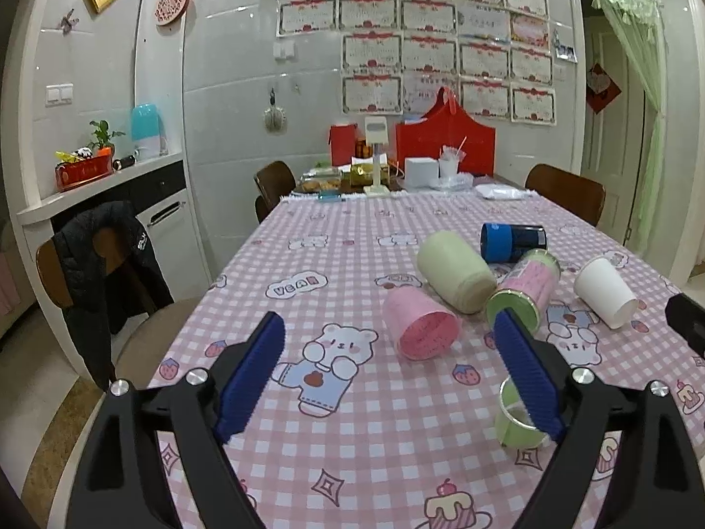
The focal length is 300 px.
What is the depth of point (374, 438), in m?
0.209
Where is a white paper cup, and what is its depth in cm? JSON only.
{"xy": [599, 284], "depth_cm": 32.6}
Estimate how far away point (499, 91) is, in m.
1.295
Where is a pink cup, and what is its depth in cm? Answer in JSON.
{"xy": [422, 328], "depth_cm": 28.5}
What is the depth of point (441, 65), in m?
1.235
